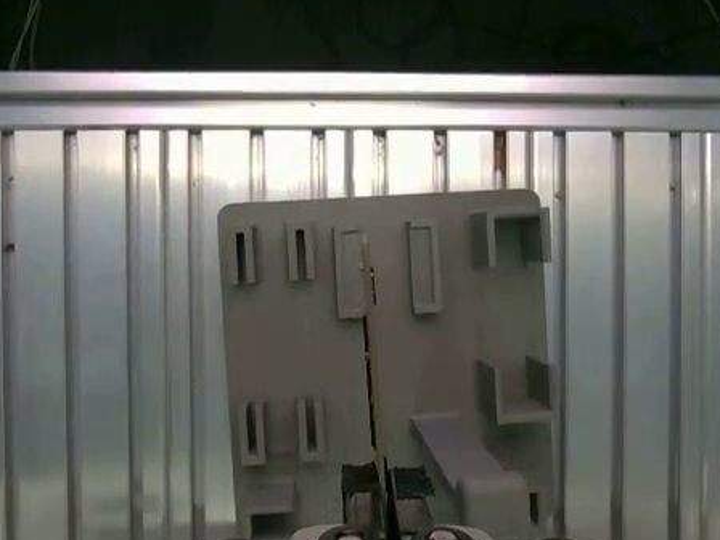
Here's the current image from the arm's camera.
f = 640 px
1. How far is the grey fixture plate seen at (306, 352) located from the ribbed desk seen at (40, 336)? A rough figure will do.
17 cm
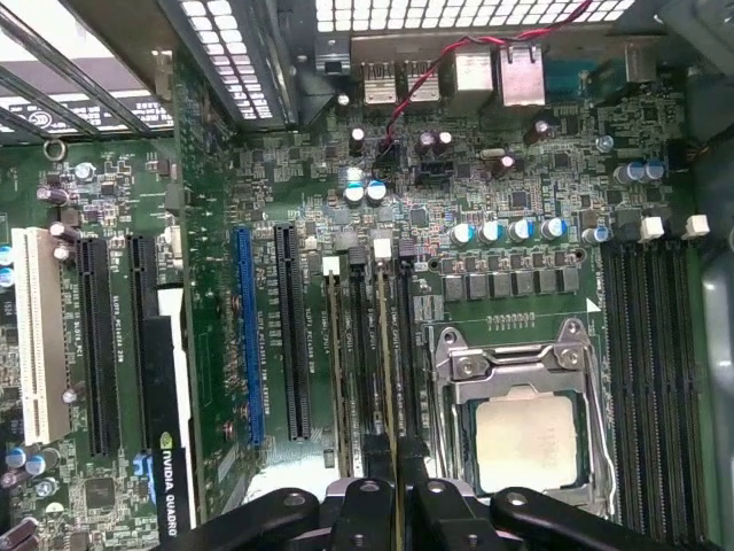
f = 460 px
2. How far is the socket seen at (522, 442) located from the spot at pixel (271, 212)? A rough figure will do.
15 cm
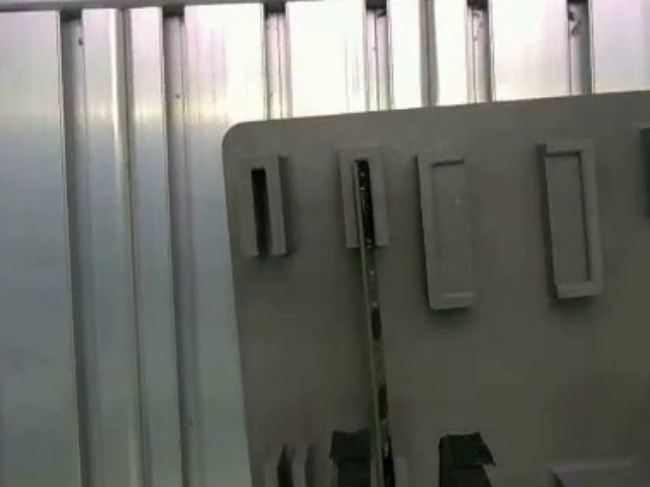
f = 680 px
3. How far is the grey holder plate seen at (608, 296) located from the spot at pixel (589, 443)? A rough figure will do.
6 cm
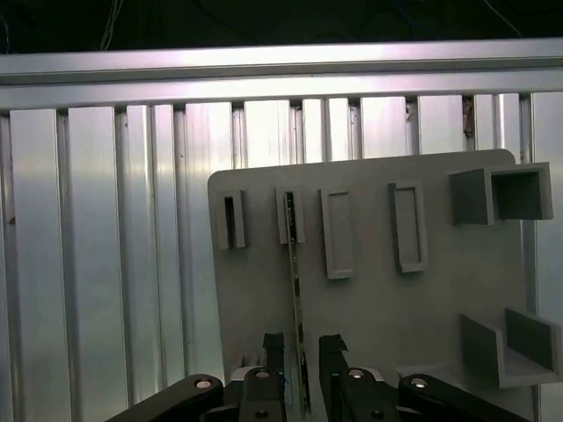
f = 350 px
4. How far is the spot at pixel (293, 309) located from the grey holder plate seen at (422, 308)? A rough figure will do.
9 cm
